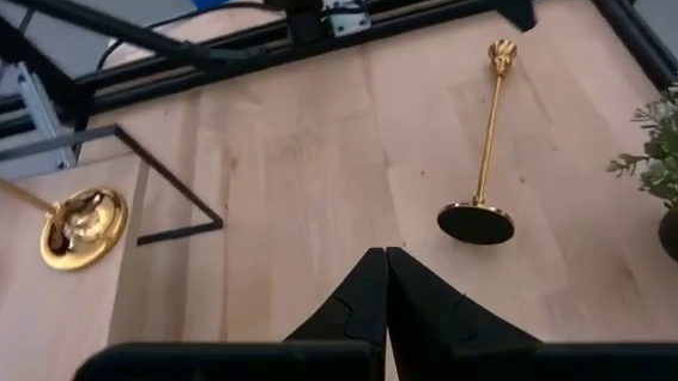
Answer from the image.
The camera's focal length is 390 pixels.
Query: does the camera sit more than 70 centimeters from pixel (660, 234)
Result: Nope.
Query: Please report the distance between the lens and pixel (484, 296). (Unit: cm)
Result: 34.2 centimeters.
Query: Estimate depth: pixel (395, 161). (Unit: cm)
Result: 43.2 centimeters.
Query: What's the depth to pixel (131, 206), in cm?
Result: 29.0 centimeters.
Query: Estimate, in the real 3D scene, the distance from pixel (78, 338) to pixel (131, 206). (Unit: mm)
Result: 94 millimeters.
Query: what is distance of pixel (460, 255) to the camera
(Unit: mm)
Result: 365 millimeters.
